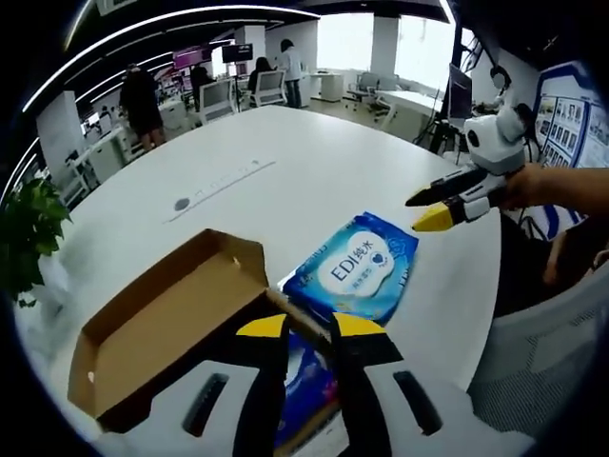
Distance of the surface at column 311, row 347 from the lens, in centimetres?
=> 16cm.
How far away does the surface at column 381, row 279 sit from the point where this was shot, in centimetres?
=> 23cm.
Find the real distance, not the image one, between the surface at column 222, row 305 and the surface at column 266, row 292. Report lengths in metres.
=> 0.05m.
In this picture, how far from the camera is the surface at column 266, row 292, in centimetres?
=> 16cm.
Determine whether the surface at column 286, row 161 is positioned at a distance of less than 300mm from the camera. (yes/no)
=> No.
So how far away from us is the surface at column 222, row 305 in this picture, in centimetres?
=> 16cm.
